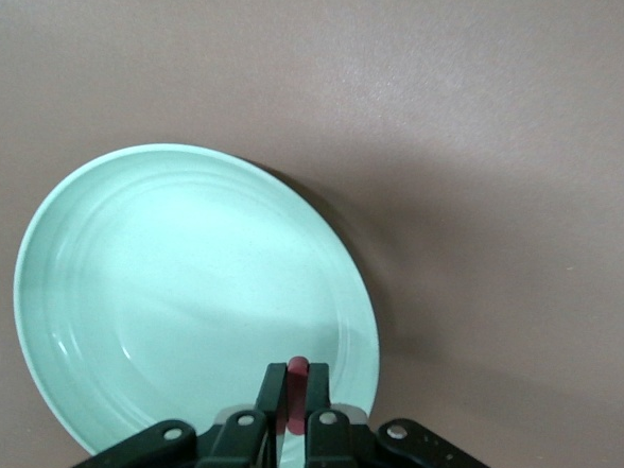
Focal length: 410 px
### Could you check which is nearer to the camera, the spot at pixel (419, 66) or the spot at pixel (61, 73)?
spot at pixel (419, 66)

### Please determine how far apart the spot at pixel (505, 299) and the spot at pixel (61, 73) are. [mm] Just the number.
253

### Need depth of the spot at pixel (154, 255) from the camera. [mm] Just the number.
220

